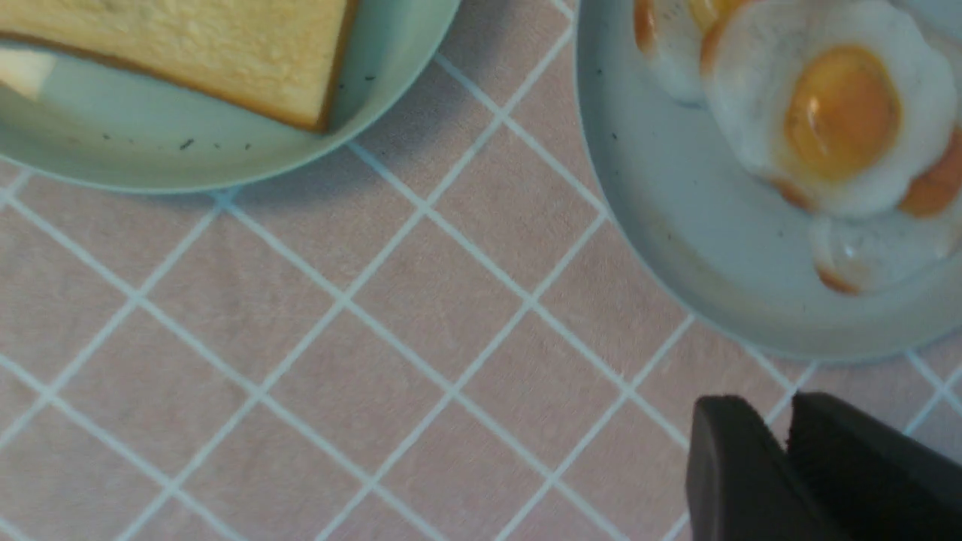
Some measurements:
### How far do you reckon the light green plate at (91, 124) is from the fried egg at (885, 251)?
Approx. 0.271 meters

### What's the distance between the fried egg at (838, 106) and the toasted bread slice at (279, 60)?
Approx. 0.183 meters

